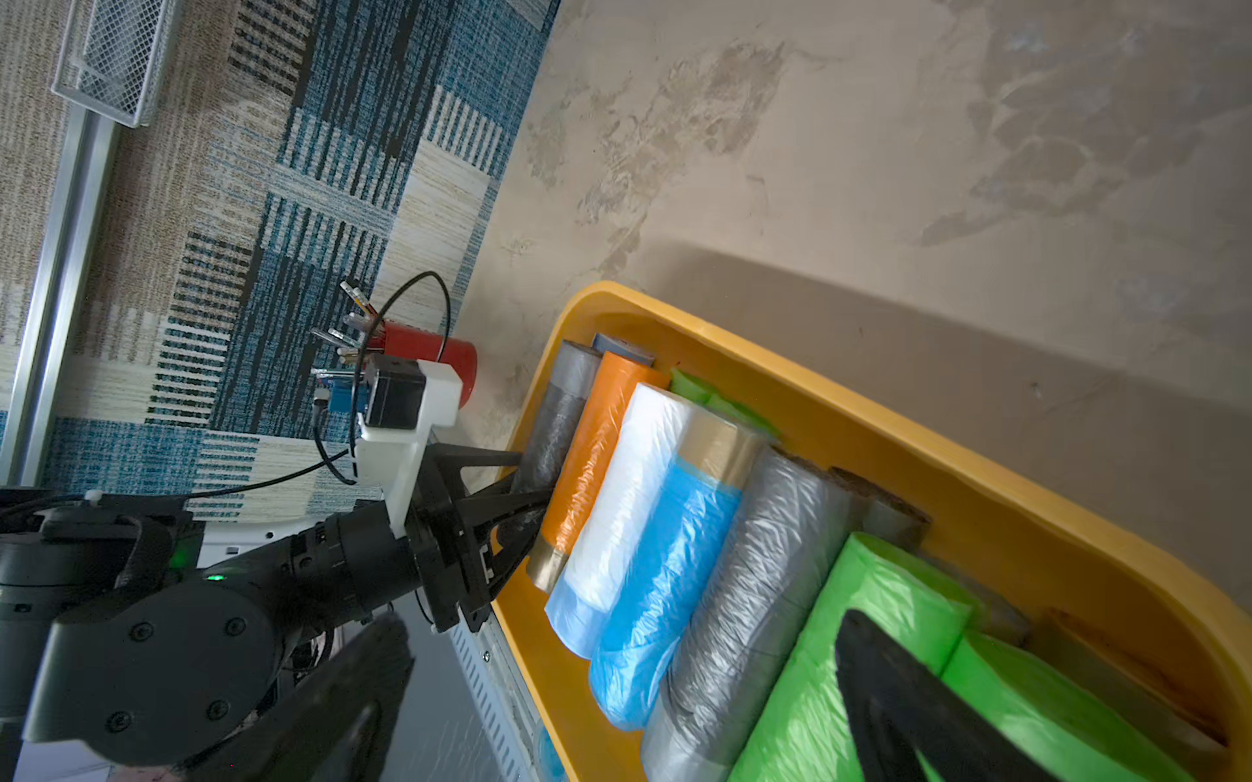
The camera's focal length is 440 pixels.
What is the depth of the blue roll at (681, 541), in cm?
20.3
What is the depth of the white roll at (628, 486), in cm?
23.1
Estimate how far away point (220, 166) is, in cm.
53.0
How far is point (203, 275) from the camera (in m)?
0.56
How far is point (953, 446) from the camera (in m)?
0.15
